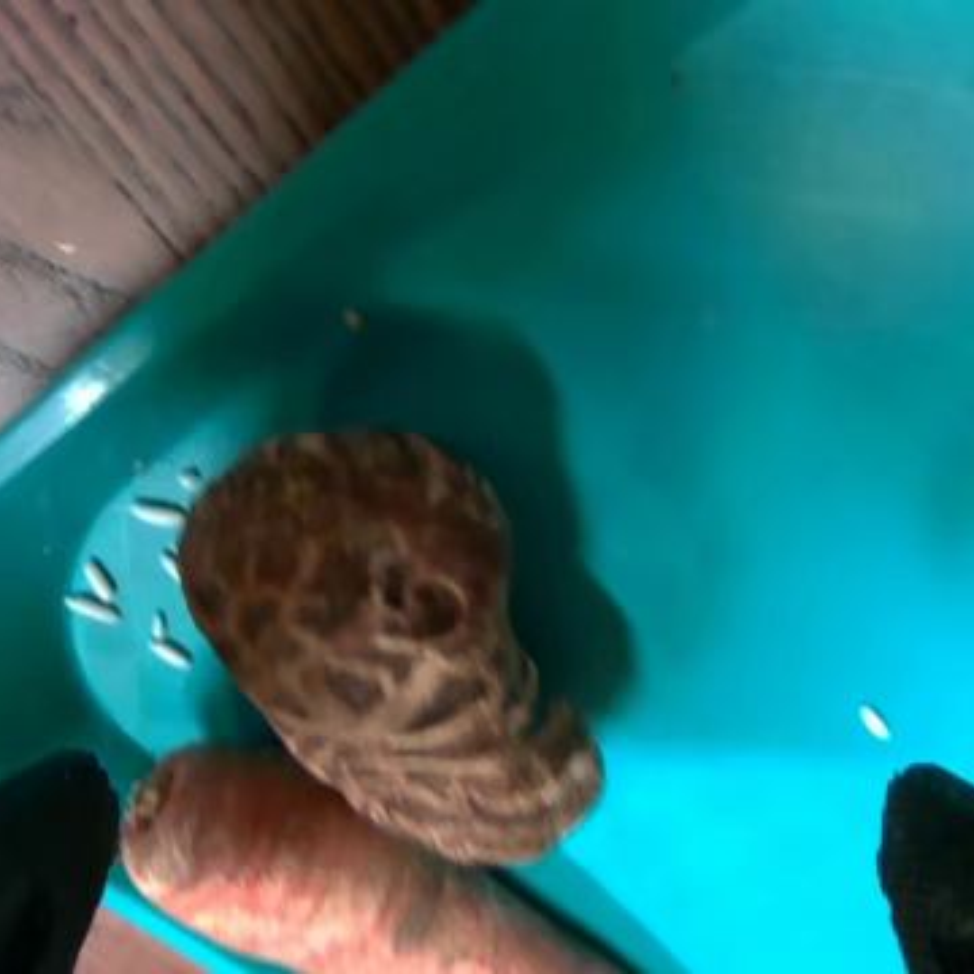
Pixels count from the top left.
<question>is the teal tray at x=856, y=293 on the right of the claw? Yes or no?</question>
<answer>Yes.</answer>
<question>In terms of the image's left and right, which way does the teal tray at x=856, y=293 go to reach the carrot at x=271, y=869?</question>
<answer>Left.</answer>
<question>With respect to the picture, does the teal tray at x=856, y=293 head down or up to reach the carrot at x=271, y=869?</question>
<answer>Down.</answer>
